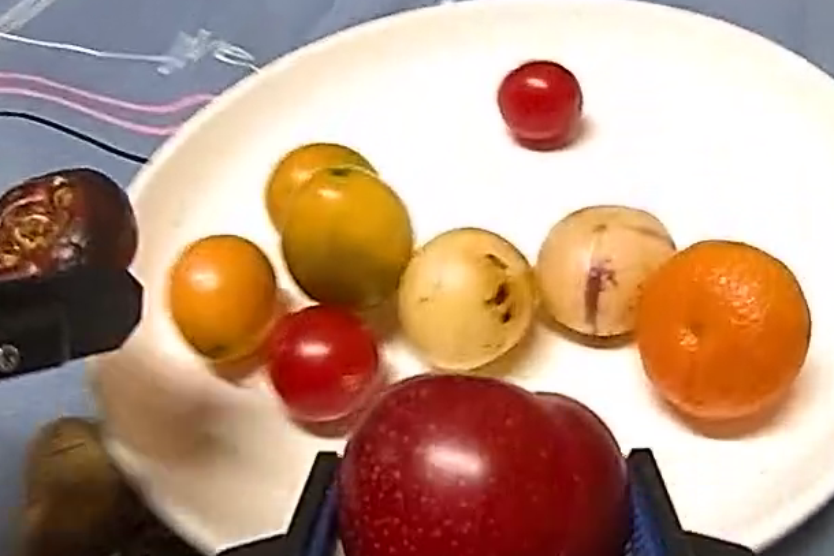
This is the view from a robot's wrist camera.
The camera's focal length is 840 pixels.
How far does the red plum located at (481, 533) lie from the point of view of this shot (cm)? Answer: 9.2 centimetres
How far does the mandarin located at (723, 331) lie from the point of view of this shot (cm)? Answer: 19.2 centimetres
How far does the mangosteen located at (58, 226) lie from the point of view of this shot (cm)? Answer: 16.1 centimetres
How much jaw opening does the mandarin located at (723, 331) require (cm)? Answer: 4.3 centimetres
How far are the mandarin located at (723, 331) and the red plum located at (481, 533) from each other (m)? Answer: 0.116 metres
